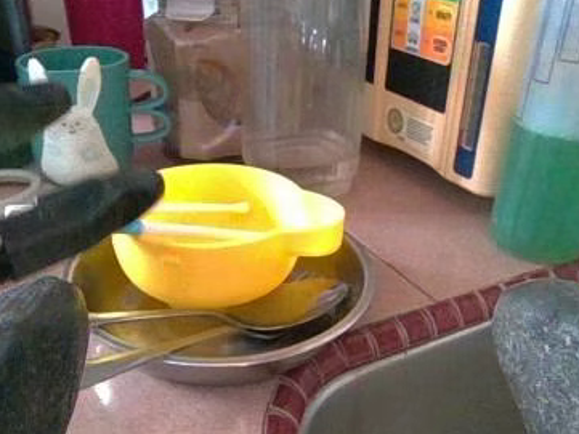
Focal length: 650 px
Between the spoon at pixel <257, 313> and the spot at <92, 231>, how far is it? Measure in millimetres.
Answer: ~114 millimetres
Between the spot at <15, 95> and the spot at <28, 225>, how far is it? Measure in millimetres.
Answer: ~65 millimetres
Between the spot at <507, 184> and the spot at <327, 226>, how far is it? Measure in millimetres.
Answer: ~146 millimetres
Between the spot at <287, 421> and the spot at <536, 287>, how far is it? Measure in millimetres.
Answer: ~208 millimetres
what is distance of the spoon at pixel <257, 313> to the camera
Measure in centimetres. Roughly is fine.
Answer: ~33 centimetres
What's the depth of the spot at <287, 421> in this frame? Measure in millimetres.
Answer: ~283 millimetres
